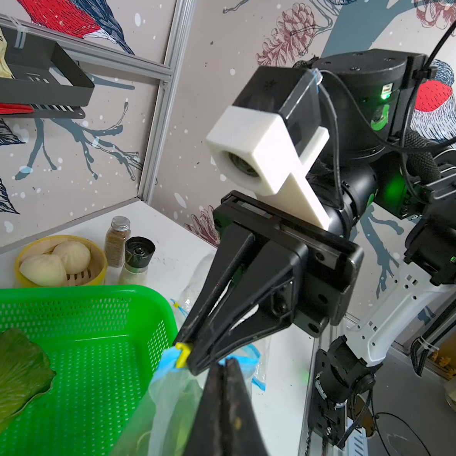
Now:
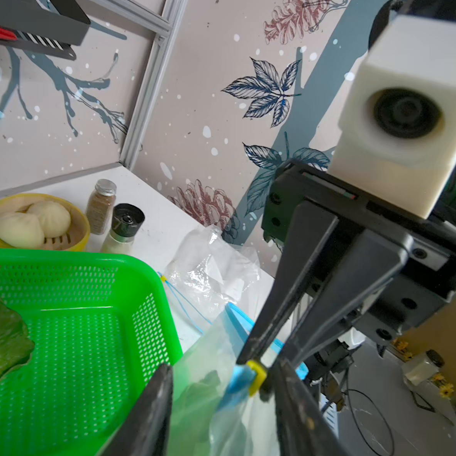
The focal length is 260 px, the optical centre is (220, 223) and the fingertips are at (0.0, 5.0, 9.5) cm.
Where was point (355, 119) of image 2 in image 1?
[224, 167]
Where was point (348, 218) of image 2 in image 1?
[260, 233]
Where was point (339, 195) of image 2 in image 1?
[259, 217]
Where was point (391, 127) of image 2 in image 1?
[245, 171]
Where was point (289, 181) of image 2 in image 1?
[225, 209]
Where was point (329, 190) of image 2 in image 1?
[252, 213]
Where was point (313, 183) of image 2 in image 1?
[242, 209]
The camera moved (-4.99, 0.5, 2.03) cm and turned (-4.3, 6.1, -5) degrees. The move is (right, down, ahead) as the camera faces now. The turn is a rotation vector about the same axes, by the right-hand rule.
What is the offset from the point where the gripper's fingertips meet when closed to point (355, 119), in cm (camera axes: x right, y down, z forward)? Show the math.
In image 1: (224, 167)
Lens distortion: small
Corrected for the turn = (224, 167) rotated by (4.3, -6.1, 5) degrees = (202, 145)
Shift in x = 202 - 355 = -153 px
Pixels from centre = 202 - 220 = -18 px
Depth = (focal length × move right - pixels from centre × move ahead) / shift = (260 × (-4.99) - (-18) × 2.03) / (-153) = (-1297.4 - (-36.54)) / (-153) = -1260.86 / (-153) = 8.2 cm
Right of the camera ≈ 4.3 cm
Down from the camera ≈ -3.1 cm
Offset = (right, down, depth) - fingertips = (4.3, -3.1, 8.2) - (0.0, 5.0, 9.5) = (4.3, -8.1, -1.3) cm
Between the fingers? no
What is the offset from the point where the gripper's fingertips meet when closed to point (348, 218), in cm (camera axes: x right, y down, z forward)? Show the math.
In image 1: (260, 233)
Lens distortion: small
Corrected for the turn = (260, 233) rotated by (4.3, -6.1, 5) degrees = (232, 216)
Shift in x = 232 - 348 = -116 px
Pixels from centre = 232 - 220 = 12 px
Depth = (focal length × move right - pixels from centre × move ahead) / shift = (260 × (-4.99) - 12 × 2.03) / (-116) = (-1297.4 - 24.36) / (-116) = -1321.76 / (-116) = 11.4 cm
Right of the camera = (x - centre x) × depth / focal length = (348 - 220) × 11.4 / 260 = 5.6 cm
Down from the camera = (y - centre y) × depth / focal length = (218 - 223) × 11.4 / 260 = -0.2 cm
Offset = (right, down, depth) - fingertips = (5.6, -0.2, 11.4) - (0.0, 5.0, 9.5) = (5.6, -5.2, 1.9) cm
Between the fingers? no
